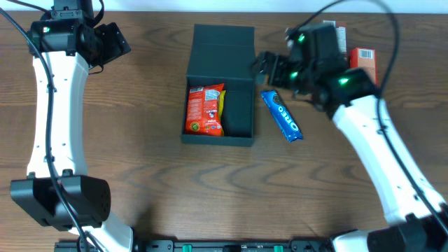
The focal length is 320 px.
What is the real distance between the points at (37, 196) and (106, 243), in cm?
18.8
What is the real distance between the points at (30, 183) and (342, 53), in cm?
49.9
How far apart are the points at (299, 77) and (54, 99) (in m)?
0.408
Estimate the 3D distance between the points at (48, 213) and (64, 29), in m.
0.264
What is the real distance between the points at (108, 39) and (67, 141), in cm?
29.4
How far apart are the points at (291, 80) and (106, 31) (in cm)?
38.2
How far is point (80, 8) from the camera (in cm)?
53.2
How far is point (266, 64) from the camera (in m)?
0.644
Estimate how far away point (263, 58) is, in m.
0.637
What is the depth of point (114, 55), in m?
0.652
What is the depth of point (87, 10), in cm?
54.5
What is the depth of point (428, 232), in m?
0.444
